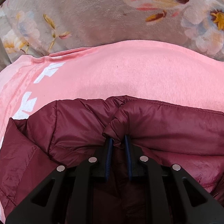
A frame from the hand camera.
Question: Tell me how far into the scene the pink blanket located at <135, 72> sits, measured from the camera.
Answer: 15.8 cm.

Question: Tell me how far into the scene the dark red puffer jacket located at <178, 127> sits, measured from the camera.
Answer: 9.0 cm.

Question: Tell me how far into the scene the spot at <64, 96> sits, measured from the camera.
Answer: 17.3 cm.

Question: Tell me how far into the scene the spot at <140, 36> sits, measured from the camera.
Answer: 21.4 cm.

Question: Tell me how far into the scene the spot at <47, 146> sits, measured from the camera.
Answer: 10.4 cm.

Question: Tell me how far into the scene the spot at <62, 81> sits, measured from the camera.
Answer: 20.3 cm.

